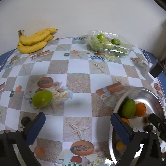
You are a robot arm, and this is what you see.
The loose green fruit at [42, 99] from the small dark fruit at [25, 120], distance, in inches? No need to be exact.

Around 3 inches.

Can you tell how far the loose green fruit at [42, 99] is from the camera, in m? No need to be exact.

0.15 metres from the camera.

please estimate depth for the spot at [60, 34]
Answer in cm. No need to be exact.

Maybe 35 centimetres.

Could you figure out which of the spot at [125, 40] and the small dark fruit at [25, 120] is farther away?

The more distant is the spot at [125, 40].

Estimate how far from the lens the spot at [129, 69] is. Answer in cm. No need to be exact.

26 centimetres from the camera.

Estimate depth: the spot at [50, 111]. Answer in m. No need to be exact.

It's about 0.17 metres away.

